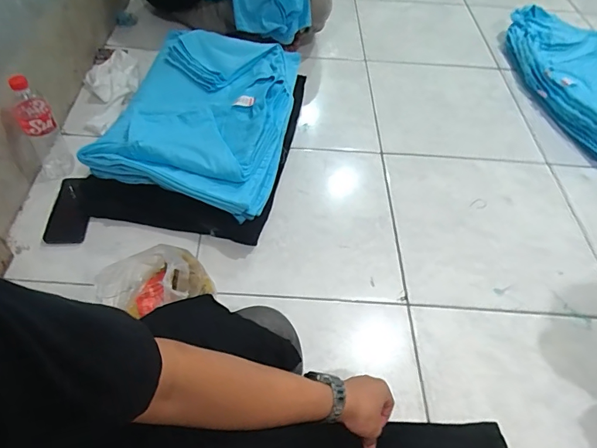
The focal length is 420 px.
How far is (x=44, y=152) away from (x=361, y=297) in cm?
70.4

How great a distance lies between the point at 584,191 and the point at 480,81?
1.382 ft

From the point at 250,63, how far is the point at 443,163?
509 mm

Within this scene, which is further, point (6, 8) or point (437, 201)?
point (437, 201)

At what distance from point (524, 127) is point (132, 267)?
3.269 ft

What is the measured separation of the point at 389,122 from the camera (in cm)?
105.2

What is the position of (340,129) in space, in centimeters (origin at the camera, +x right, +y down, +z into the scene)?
(9.9, -23.1, 102.6)

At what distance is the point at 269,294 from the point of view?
0.757m

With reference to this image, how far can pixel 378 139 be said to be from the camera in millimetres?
1015

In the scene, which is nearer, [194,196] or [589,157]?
[194,196]

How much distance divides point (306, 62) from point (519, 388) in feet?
3.060

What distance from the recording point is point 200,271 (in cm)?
66.7

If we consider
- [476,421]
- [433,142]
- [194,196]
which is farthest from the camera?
[433,142]

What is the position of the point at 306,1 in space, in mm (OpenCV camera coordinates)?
(19, -565, 1061)

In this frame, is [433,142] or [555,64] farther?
[555,64]

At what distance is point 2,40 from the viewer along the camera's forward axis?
0.699 m

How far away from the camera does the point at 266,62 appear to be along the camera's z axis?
98.1 centimetres

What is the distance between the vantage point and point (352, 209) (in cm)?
88.8

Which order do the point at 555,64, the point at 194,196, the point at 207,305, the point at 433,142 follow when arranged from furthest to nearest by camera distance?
1. the point at 555,64
2. the point at 433,142
3. the point at 194,196
4. the point at 207,305

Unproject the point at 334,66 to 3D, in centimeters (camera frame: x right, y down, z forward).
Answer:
(10.0, -45.3, 121.1)

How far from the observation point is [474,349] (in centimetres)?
73.6

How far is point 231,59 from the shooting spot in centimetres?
97.3

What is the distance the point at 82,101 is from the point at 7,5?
0.974 feet
